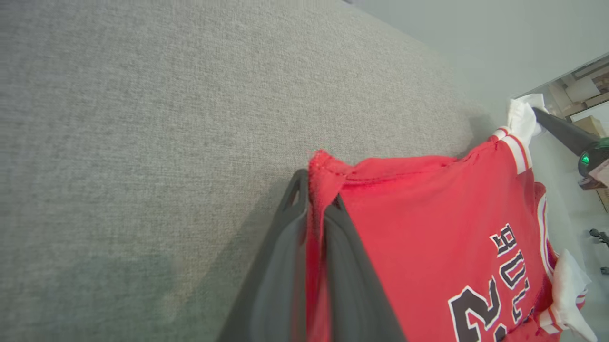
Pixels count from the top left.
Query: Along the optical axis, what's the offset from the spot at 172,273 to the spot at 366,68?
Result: Approx. 4.5in
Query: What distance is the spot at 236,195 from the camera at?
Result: Approx. 4.7in
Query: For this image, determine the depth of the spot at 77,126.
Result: Approx. 3.7in
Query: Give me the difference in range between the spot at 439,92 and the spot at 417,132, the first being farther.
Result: Approx. 2.1in
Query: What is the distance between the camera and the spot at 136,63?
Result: Approx. 4.5in
